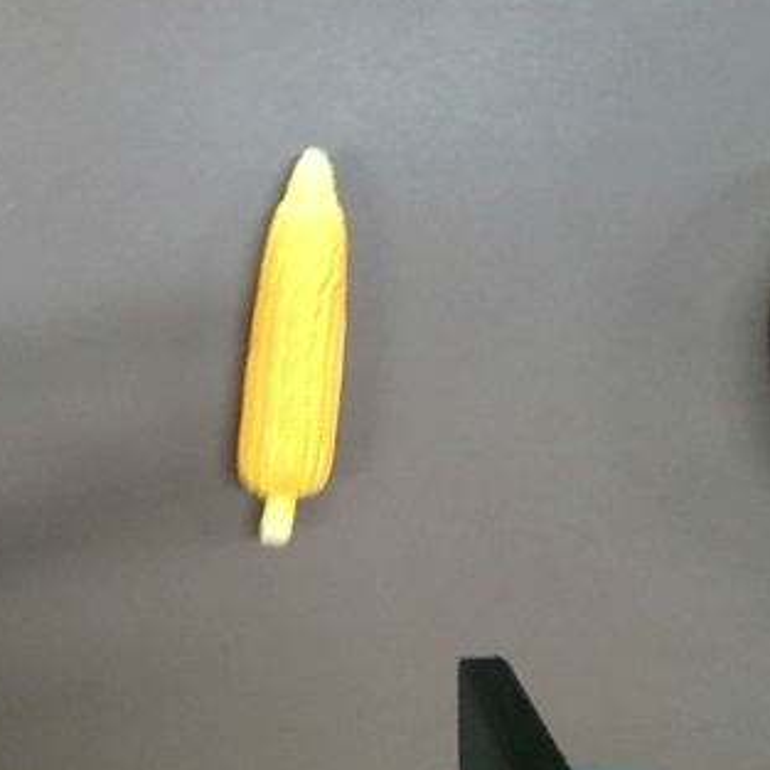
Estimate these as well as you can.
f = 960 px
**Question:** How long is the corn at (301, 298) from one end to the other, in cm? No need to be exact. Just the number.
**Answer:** 21

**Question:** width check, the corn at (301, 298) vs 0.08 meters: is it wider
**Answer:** No.

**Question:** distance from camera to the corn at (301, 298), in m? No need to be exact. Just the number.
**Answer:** 0.48

